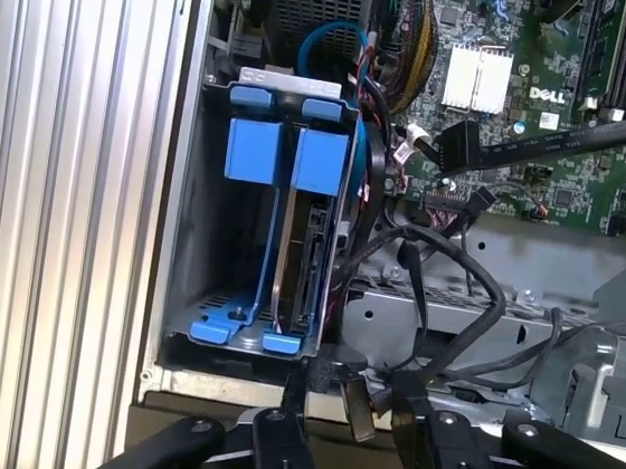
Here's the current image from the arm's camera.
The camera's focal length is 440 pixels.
From the viewpoint of this photo, point (132, 20) is 34.6 cm away.
From the viewpoint of this photo, point (163, 436) is 9.6 cm away.
From the viewpoint of this photo, point (377, 447) is 18.2 cm away.
From the viewpoint of this photo, point (44, 35) is 34.5 cm away.
From the viewpoint of this photo, point (228, 309) is 23.8 cm away.
From the viewpoint of this photo, point (402, 95) is 26.3 cm away.
Measured from the camera, point (139, 226) is 35.0 cm away.
